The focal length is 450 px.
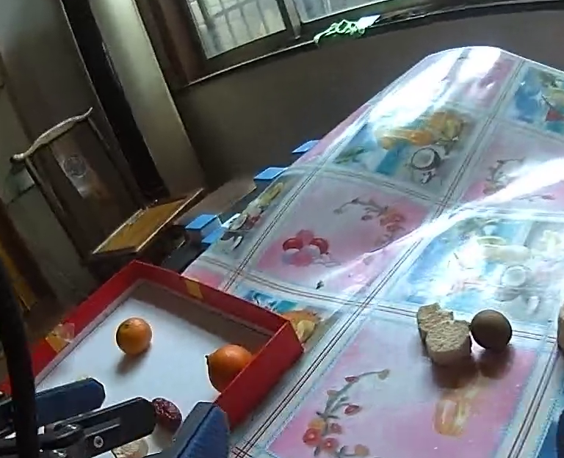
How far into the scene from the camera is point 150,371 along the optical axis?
14.12 inches

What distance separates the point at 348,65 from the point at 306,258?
1259mm

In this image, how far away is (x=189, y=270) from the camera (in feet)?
1.576

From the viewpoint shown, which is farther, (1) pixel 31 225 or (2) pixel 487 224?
(1) pixel 31 225

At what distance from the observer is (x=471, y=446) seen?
0.649 ft

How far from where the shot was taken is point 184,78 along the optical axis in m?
2.117

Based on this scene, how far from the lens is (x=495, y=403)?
8.43 inches

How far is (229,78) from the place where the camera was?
1.901 metres

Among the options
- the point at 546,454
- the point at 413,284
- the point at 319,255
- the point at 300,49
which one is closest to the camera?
the point at 546,454

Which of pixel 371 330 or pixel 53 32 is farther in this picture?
pixel 53 32

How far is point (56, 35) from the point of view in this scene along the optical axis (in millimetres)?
1708

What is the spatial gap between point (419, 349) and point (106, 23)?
76.78 inches

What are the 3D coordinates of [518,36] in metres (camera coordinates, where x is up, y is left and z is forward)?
(0.579, -0.634, 1.087)

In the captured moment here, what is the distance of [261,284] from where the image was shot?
42.1cm

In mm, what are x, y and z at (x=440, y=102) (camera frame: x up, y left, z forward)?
(157, -182, 506)

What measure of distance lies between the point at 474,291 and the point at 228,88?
1.806m

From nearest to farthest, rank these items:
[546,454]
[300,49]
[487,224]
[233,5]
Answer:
1. [546,454]
2. [487,224]
3. [300,49]
4. [233,5]

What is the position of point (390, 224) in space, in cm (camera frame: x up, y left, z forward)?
(0.4, -10.1, 41.6)

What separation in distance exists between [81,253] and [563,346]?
71.74 inches

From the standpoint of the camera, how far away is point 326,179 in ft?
1.573

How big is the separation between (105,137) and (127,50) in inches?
15.40

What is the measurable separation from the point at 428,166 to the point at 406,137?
0.167ft

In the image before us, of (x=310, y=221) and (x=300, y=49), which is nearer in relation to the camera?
(x=310, y=221)
